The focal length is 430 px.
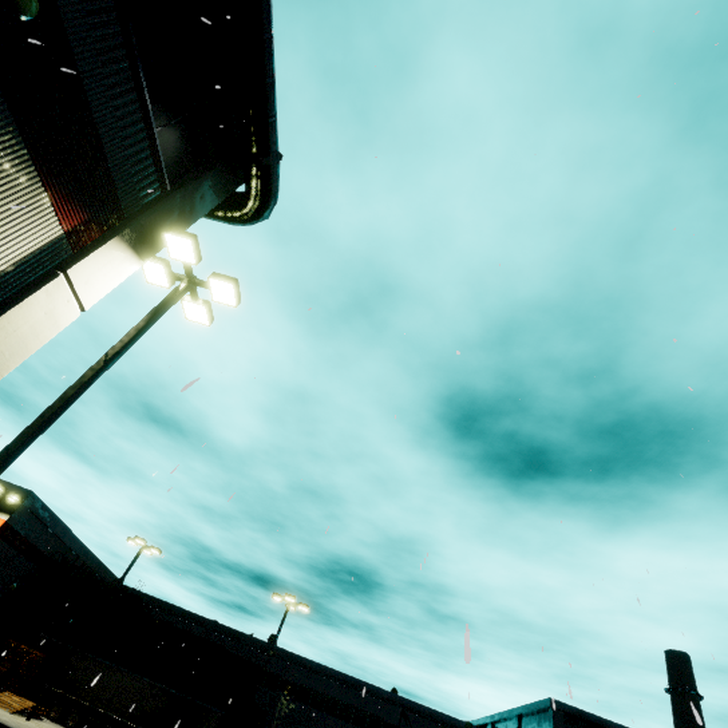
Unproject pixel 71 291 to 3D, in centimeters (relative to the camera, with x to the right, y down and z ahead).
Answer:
(-540, -133, 780)

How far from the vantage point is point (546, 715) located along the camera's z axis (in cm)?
4531

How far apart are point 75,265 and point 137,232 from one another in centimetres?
167

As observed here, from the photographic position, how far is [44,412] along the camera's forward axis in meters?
7.07

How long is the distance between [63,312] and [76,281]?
2.02 ft

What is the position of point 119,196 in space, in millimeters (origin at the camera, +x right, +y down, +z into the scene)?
(-4894, -3330, 8559)

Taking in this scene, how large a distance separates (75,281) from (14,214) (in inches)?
56.3

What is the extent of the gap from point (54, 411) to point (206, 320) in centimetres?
431

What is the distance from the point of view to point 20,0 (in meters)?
5.87

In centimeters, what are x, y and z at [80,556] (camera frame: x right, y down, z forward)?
(-2656, 1801, 3870)

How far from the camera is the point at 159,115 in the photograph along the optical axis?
924 centimetres

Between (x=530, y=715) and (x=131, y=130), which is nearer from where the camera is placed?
(x=131, y=130)

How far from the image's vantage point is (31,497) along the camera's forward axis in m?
31.5

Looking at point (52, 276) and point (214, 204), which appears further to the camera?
point (214, 204)

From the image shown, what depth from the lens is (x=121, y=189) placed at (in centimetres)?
855

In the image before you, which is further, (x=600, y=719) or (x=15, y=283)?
(x=600, y=719)

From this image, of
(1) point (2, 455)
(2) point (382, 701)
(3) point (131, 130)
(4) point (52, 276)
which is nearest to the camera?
(1) point (2, 455)

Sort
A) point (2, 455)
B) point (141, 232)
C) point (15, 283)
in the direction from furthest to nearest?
1. point (141, 232)
2. point (15, 283)
3. point (2, 455)

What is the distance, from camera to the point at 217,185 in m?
11.4

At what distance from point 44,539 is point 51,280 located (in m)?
37.7

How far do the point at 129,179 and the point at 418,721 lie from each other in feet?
172

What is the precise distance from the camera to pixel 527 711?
4751 centimetres

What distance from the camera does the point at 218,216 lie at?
42.5ft
